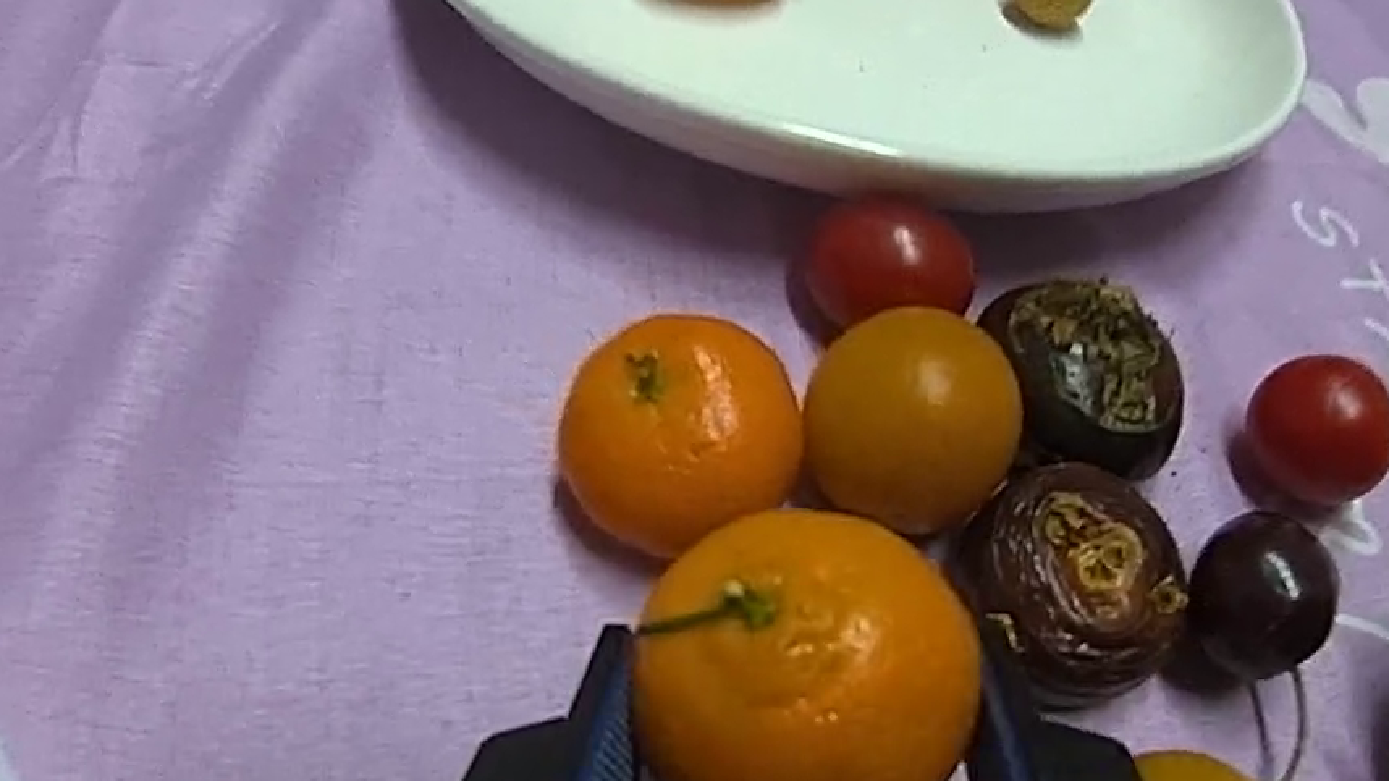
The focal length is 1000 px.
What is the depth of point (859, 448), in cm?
14.8
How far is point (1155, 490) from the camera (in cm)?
18.2
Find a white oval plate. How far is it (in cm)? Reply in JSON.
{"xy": [883, 67], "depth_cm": 23.9}
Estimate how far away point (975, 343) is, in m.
0.158
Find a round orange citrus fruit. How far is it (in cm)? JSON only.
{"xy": [802, 709], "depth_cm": 9.5}
